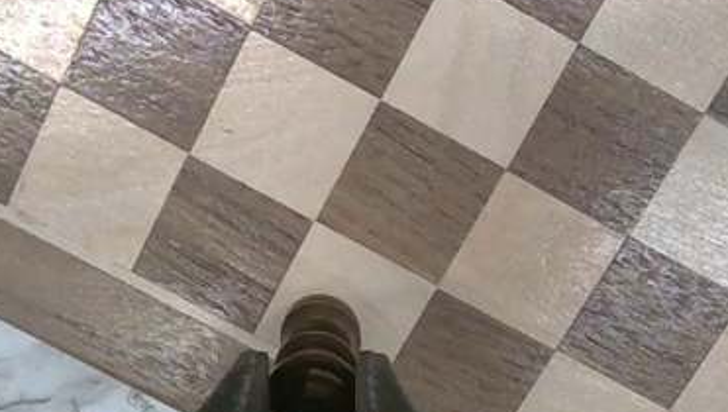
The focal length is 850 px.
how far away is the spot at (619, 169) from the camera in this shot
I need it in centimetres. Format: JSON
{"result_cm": 18}
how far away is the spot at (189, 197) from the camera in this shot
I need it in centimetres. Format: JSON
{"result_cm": 19}
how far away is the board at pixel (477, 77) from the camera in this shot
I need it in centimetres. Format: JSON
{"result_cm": 18}
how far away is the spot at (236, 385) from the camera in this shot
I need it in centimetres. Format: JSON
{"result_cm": 12}
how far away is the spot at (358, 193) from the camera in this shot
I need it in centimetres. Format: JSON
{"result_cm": 18}
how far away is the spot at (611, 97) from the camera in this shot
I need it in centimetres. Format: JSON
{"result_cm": 18}
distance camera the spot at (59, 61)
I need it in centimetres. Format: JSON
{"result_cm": 18}
